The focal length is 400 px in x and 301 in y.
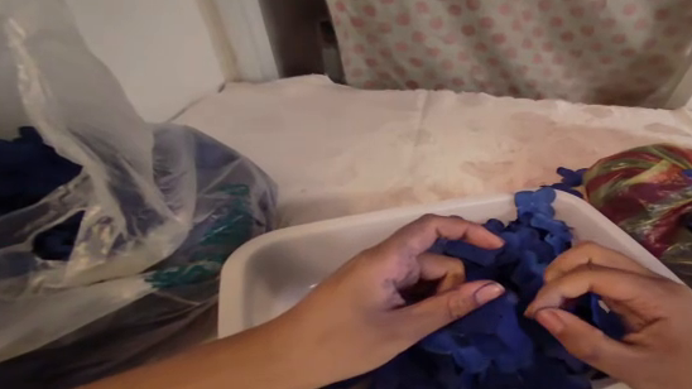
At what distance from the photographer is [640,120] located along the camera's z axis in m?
0.565

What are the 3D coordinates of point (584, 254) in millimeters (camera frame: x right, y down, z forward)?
(121, 41, 178)

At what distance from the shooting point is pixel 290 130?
58.2 centimetres

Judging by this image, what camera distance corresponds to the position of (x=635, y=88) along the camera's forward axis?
72.3 centimetres

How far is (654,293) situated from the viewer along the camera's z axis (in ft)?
0.464

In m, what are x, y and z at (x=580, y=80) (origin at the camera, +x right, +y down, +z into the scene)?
(0.492, -0.325, 0.757)

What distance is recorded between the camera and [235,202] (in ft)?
1.038

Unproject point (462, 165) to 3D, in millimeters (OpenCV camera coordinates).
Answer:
(147, -48, 482)

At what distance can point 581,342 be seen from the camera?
0.146m

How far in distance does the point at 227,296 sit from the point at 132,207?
0.280 ft

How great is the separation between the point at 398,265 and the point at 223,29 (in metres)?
0.691

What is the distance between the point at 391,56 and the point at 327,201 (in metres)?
0.518

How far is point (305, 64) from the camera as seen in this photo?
2.835 ft

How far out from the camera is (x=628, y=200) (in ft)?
0.943

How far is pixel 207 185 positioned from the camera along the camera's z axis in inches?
13.40
